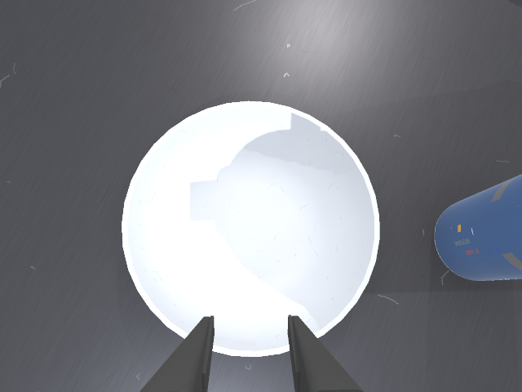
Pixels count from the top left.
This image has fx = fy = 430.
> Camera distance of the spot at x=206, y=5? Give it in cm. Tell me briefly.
Relative to the camera, the spot at x=206, y=5 sits at a depth of 31.9 cm.
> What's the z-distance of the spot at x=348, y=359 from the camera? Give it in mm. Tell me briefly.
The depth of the spot at x=348, y=359 is 268 mm.
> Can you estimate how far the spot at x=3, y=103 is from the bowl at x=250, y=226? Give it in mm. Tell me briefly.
A string stretched from the bowl at x=250, y=226 to the spot at x=3, y=103 would measure 191 mm.
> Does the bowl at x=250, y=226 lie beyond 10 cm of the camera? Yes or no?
yes
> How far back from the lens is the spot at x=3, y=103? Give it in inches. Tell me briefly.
The camera is separated from the spot at x=3, y=103 by 11.7 in.
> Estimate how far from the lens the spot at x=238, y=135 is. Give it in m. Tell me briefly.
The spot at x=238, y=135 sits 0.277 m from the camera.
